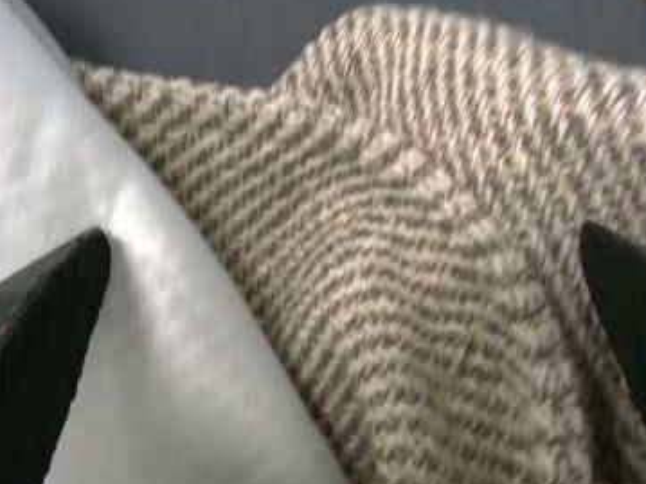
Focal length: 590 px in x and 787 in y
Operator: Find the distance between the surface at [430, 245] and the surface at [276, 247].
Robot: 1.6 in
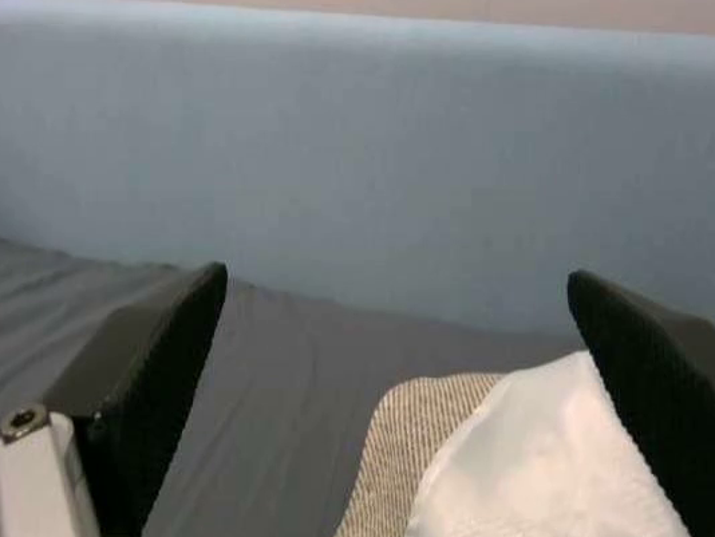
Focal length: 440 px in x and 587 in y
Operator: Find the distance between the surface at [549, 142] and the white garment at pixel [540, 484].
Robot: 18.8 in
